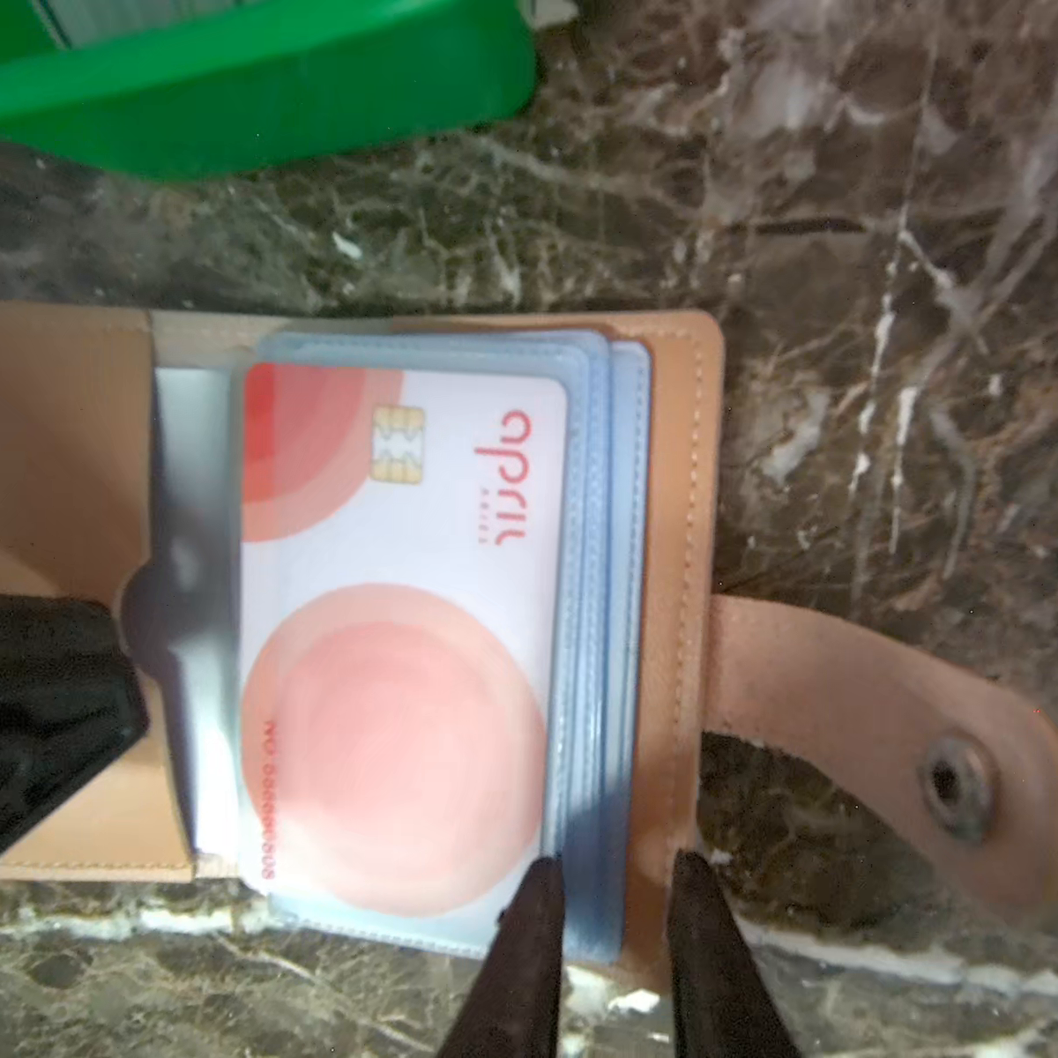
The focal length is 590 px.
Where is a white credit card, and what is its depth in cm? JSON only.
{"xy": [404, 472], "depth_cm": 8.6}
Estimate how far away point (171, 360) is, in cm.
10.1
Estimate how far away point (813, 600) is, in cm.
10.3
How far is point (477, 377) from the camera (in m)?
0.08
